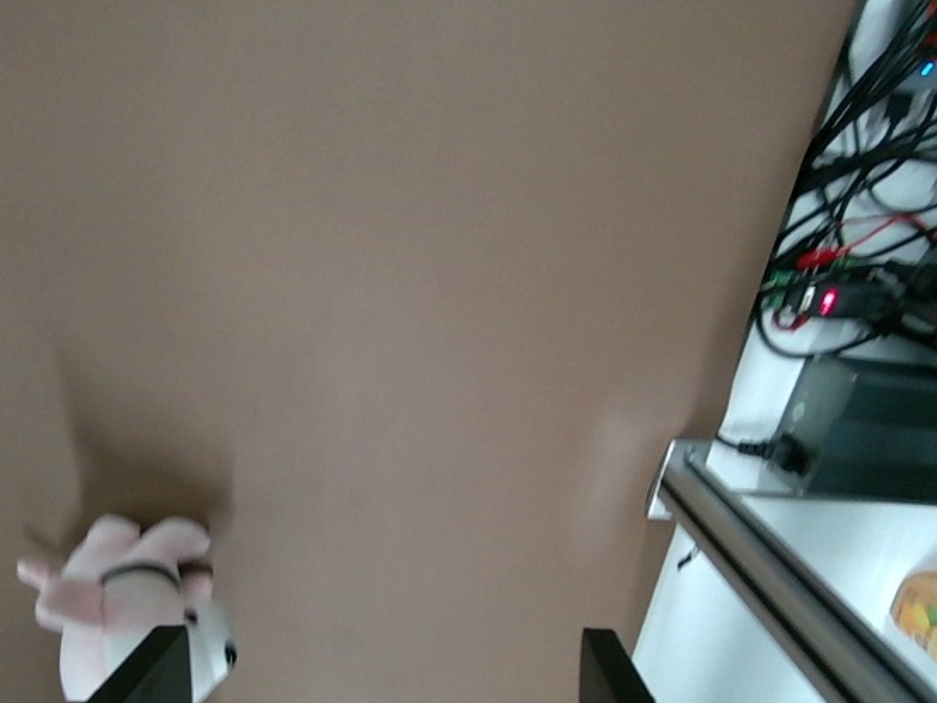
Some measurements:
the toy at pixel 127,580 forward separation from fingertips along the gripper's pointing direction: 27.5 centimetres
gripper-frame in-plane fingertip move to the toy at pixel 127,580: left 19.3 centimetres; down 7.3 centimetres
